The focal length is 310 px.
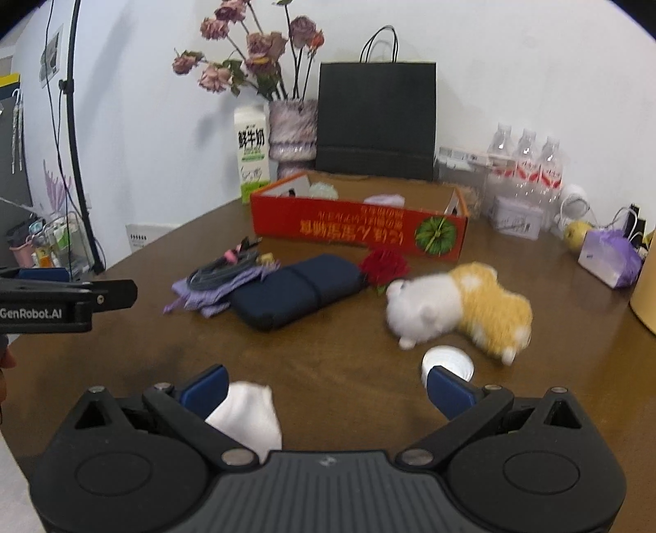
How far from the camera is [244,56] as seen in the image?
619 millimetres

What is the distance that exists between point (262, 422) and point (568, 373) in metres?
0.275

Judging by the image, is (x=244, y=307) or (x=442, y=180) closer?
(x=244, y=307)

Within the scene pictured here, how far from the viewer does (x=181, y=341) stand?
0.871 ft

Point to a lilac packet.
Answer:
(611,256)

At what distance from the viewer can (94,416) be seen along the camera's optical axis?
6.4 centimetres

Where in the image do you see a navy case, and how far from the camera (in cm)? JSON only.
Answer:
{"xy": [295, 287], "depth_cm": 29.5}

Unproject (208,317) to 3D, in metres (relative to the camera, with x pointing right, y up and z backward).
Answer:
(-0.125, -0.022, -0.298)

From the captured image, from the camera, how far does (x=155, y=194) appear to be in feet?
3.230

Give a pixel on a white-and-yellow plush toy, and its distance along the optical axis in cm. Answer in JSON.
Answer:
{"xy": [455, 304], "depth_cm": 24.6}

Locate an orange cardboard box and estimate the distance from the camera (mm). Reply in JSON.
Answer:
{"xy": [357, 230], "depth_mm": 426}

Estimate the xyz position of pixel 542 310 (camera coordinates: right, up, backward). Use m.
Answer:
(0.261, -0.018, -0.307)

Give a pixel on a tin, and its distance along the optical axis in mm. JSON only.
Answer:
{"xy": [517, 217], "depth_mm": 510}

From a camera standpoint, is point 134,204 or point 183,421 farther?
point 134,204

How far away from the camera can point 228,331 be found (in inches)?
11.02

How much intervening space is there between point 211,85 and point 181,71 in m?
0.165

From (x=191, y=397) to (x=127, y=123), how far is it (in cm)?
128.9

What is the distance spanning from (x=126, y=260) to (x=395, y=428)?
0.480 m

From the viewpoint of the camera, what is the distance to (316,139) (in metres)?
0.617

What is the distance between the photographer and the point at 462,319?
250 millimetres

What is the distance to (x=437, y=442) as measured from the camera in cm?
6.2

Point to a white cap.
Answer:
[447, 359]

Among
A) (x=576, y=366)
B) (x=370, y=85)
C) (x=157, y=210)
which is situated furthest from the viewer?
(x=157, y=210)
